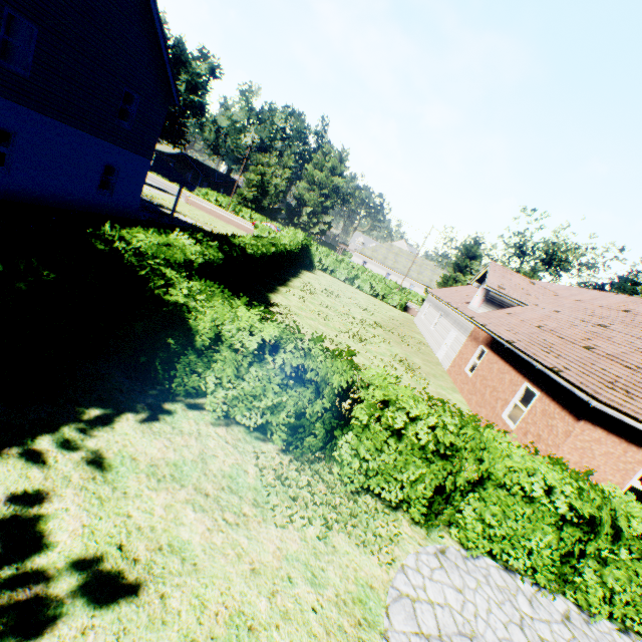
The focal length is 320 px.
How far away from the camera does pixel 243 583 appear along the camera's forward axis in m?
3.99

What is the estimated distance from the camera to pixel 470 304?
2144cm

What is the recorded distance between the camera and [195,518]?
4465mm

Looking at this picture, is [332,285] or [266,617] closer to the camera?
[266,617]

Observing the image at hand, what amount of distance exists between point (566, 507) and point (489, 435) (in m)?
1.53

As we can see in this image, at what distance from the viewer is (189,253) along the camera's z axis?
9.00 metres

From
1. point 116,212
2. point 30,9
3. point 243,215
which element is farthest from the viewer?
point 243,215

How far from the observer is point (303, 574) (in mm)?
4430

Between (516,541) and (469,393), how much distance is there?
32.9 ft

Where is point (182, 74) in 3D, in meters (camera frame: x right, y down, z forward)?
(-23.33, -41.36, 53.91)

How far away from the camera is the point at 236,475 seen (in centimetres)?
543

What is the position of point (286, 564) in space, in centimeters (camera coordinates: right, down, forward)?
(-48, 337, 445)

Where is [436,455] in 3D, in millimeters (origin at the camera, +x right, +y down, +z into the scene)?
(2136, 2487, 5918)

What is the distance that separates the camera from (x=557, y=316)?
15.5 metres

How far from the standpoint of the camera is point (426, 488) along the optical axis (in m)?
6.06

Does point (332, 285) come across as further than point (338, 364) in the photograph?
Yes

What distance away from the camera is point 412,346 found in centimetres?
2166

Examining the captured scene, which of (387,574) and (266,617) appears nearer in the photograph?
(266,617)

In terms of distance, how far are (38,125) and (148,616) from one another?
16.5 meters

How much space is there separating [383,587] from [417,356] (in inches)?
620

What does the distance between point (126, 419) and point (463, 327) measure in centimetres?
1899

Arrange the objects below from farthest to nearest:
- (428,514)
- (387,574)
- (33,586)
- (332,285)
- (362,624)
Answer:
(332,285), (428,514), (387,574), (362,624), (33,586)

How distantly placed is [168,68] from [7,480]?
19299 mm
